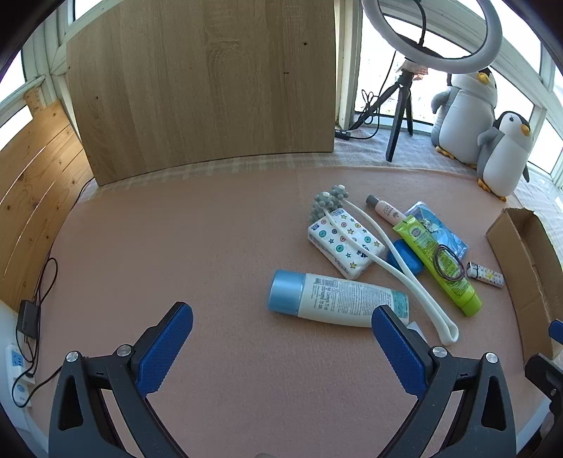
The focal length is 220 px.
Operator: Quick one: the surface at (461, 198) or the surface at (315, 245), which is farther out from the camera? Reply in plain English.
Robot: Given the surface at (315, 245) and the surface at (461, 198), the farther one from the lens is the surface at (461, 198).
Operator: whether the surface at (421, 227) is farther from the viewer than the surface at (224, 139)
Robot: no
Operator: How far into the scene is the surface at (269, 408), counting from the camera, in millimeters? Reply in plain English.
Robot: The surface at (269, 408) appears at a camera distance of 153 mm.
